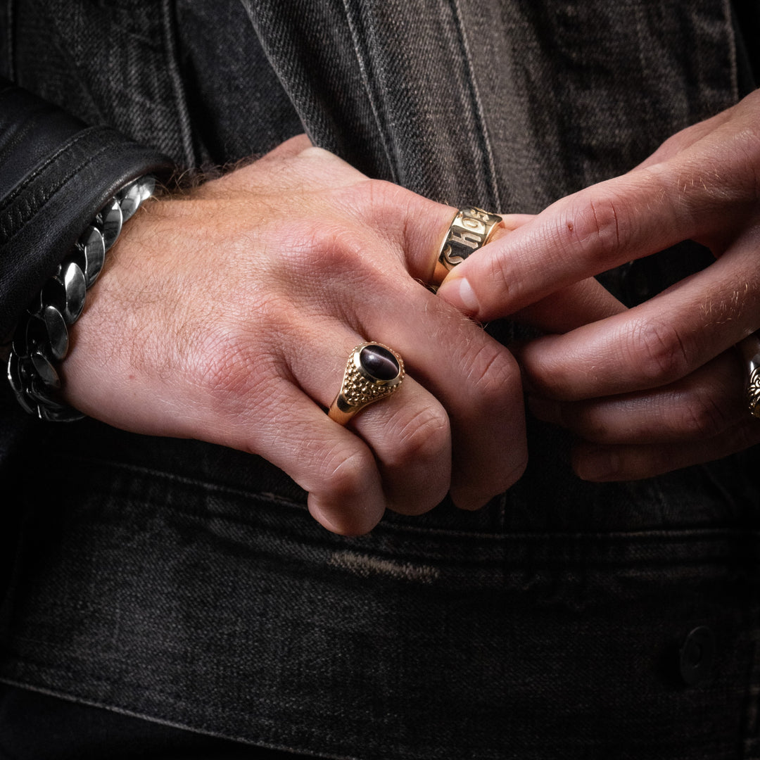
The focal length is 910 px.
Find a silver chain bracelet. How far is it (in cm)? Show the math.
Pixel: (65, 309)
Opposite edges: (21, 405), (146, 174)
Apparent size = sqrt((146 - 21)^2 + (405 - 174)^2) = 263 px
Real size: about 6.9 cm
Depth = focal length * real size / apparent size = 910 * 6.9 / 263 = 23.9 cm
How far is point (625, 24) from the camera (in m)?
0.29
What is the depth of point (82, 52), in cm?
28.0
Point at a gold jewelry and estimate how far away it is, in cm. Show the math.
Pixel: (366, 380)
Opposite edges: (333, 419), (391, 350)
Apparent size = sqrt((391 - 333)^2 + (419 - 350)^2) = 90 px
Real size: about 2.1 cm
Depth = focal length * real size / apparent size = 910 * 2.1 / 90 = 21.2 cm
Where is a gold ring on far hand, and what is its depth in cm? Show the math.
Pixel: (464, 238)
Opposite edges: (433, 288), (487, 211)
Apparent size = sqrt((487 - 433)^2 + (288 - 211)^2) = 94 px
Real size: about 2.4 cm
Depth = focal length * real size / apparent size = 910 * 2.4 / 94 = 23.2 cm
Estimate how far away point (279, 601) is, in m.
0.27
